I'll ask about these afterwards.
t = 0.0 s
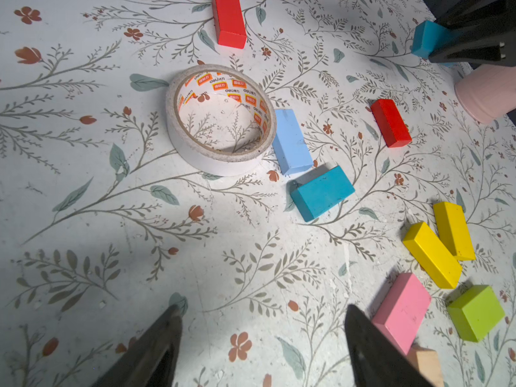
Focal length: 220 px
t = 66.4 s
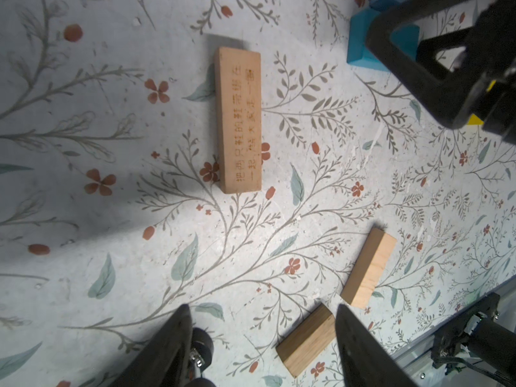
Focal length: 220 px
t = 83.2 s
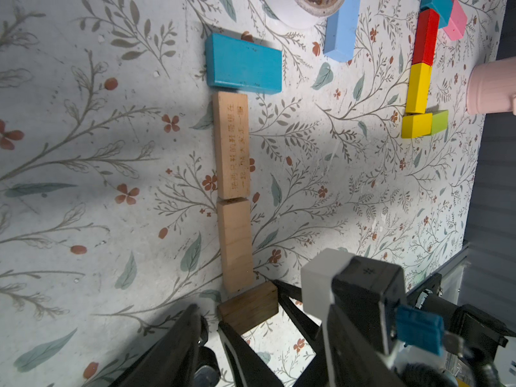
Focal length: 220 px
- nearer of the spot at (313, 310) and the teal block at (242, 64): the spot at (313, 310)
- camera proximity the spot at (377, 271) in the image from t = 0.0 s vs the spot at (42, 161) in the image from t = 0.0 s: the spot at (42, 161) in the image from t = 0.0 s
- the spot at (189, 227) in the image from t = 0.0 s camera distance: 16 cm
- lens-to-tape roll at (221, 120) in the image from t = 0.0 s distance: 21 cm
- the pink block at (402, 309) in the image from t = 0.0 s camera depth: 18 cm
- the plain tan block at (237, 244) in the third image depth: 18 cm
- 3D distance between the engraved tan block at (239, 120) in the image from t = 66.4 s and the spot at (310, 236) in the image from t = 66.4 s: 11 cm
